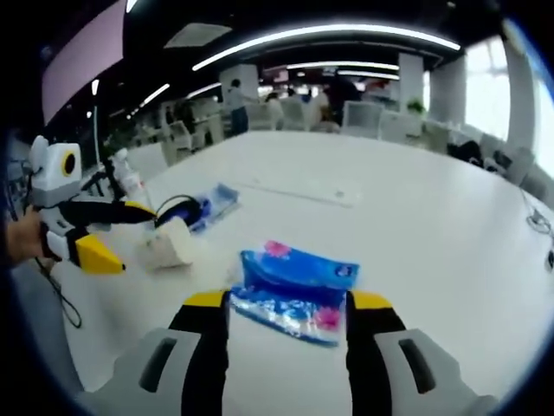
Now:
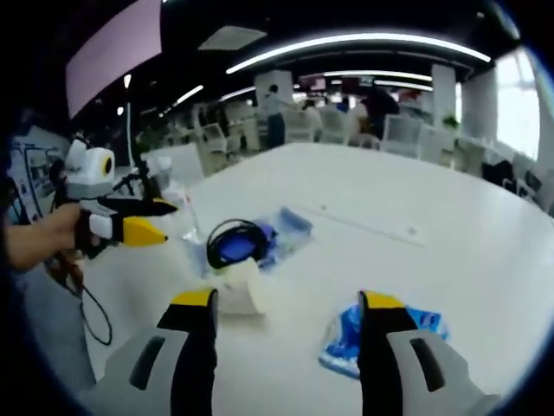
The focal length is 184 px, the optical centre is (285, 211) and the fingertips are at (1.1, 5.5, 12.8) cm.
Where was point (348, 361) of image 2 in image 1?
[254, 304]
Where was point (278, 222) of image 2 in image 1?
[214, 195]
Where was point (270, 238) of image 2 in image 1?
[203, 206]
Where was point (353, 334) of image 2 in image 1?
[256, 277]
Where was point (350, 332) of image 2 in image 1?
[251, 275]
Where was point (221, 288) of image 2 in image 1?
[147, 243]
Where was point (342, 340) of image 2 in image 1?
[246, 282]
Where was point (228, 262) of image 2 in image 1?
[160, 224]
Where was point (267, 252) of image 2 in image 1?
[199, 219]
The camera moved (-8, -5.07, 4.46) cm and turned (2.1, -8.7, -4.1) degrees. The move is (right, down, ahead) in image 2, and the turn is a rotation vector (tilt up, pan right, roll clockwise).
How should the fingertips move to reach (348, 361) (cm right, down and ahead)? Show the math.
Same point in image 1: (254, 304)
Lens distortion: too large to triangulate
Depth ≈ 13.7 cm
Right of the camera ≈ 6.6 cm
Down from the camera ≈ 15.8 cm
From the fingertips = (right, down, depth) - fingertips = (6.6, 15.8, 13.7) - (1.1, 5.5, 12.8) = (5.5, 10.3, 0.9) cm
Between the fingers? no
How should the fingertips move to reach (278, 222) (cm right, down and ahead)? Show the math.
Same point in image 1: (214, 195)
Lens distortion: too large to triangulate
Depth ≈ 35.9 cm
Right of the camera ≈ -1.4 cm
Down from the camera ≈ 2.0 cm
From the fingertips = (right, down, depth) - fingertips = (-1.4, 2.0, 35.9) - (1.1, 5.5, 12.8) = (-2.5, -3.5, 23.1) cm
Between the fingers? no
